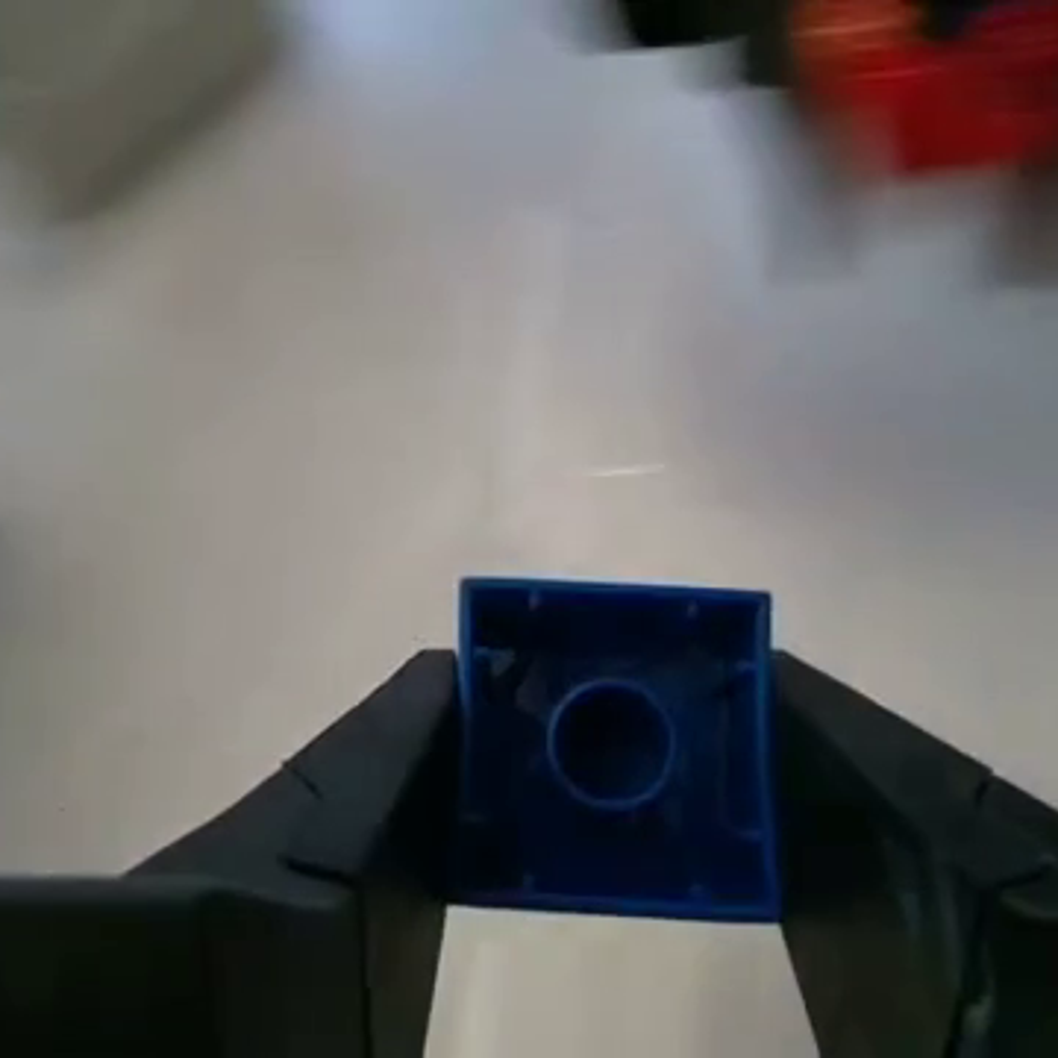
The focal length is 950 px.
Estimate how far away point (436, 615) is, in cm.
30.9
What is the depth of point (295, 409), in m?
0.372
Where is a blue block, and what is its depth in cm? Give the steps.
Location: (615, 747)
Endpoints: (612, 913), (628, 587)
Size in pixels = sqrt((628 - 612)^2 + (913 - 587)^2) = 326 px
Actual size ≈ 3.2 cm
Depth = focal length * actual size / size in pixels = 950 * 3.2 / 326 = 9.3 cm
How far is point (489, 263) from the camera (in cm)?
38.0
